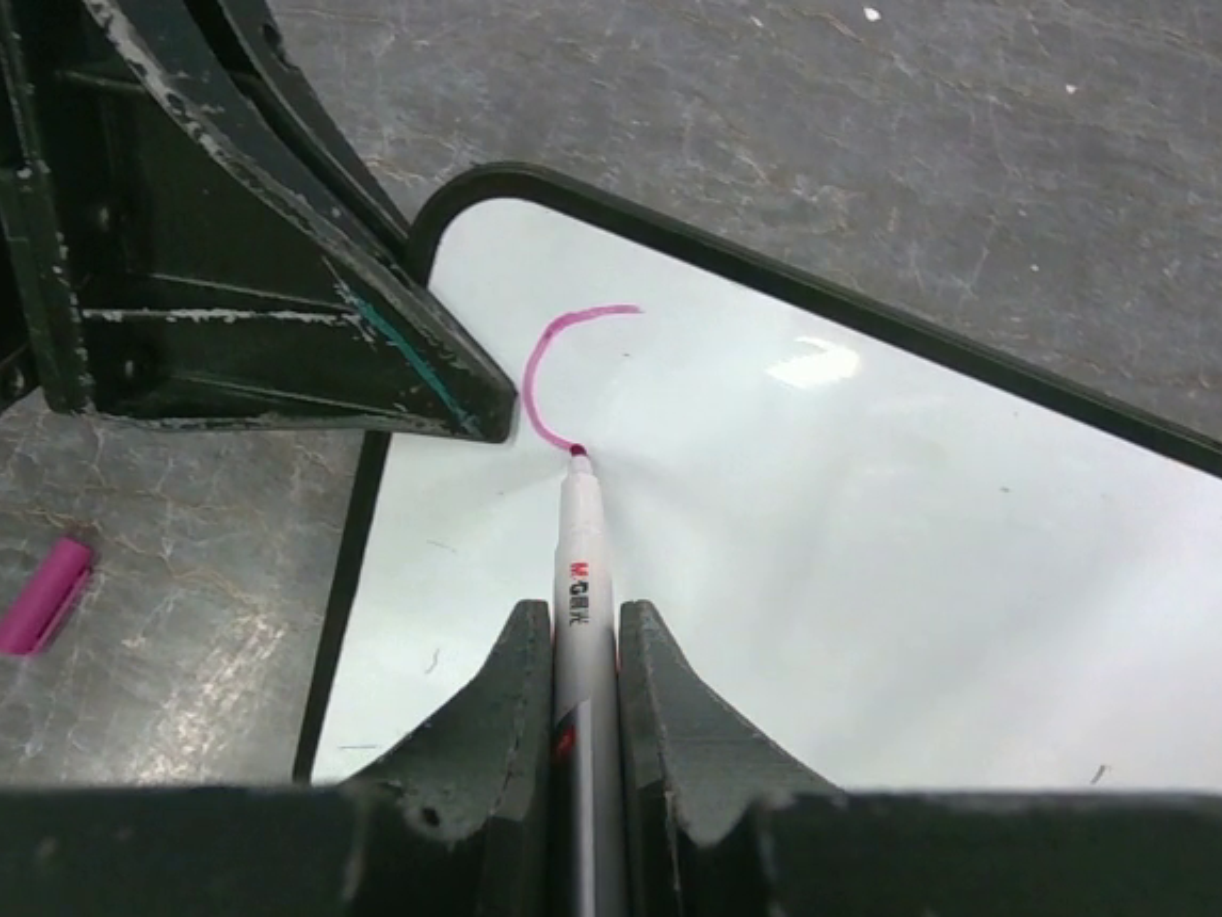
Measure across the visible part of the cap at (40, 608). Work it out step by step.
True size: about 4.3 cm
Endpoints: (7, 656), (86, 542)
Size in the image = sqrt((86 - 7)^2 + (656 - 542)^2) = 139 px
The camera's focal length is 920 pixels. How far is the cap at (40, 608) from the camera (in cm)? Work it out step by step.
Depth = focal length * true size / size in the image = 920 * 4.3 / 139 = 28.5 cm
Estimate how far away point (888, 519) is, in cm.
19.3
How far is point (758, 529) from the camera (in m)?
0.198
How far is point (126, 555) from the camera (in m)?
0.312
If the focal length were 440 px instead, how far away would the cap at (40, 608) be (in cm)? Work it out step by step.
Depth = focal length * true size / size in the image = 440 * 4.3 / 139 = 13.6 cm
